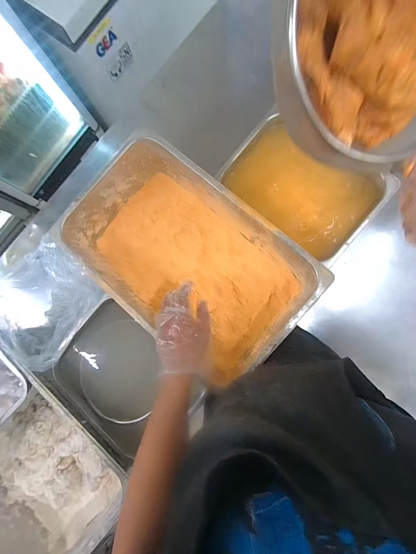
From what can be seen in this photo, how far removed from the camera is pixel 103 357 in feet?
2.001

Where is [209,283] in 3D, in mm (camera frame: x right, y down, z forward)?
(3, 15, 644)

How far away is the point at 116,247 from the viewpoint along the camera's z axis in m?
0.683

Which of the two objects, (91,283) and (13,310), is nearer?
(91,283)

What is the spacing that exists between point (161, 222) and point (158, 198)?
6.5cm

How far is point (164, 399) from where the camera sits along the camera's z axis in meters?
0.437

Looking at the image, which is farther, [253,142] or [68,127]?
[68,127]

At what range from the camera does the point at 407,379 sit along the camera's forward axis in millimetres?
618

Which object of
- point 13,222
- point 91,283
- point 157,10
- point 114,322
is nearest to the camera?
point 91,283

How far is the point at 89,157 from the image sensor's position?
76.5cm

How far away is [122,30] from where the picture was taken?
0.959m

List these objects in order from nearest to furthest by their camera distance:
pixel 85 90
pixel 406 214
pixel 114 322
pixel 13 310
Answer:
pixel 406 214 < pixel 114 322 < pixel 13 310 < pixel 85 90

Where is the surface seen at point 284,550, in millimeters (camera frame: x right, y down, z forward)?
(55, 197, 185)

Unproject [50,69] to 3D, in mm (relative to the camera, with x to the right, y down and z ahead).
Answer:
(-623, -822, 1011)

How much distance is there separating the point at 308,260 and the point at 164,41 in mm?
1149

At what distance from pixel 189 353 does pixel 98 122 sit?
52.39 inches

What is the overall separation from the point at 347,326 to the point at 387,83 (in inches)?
21.38

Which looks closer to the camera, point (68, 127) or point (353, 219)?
point (353, 219)

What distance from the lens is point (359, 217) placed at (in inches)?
22.96

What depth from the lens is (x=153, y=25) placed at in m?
1.002

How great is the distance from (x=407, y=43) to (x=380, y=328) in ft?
1.842

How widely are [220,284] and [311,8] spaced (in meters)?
0.488

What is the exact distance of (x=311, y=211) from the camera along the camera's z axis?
1.948ft
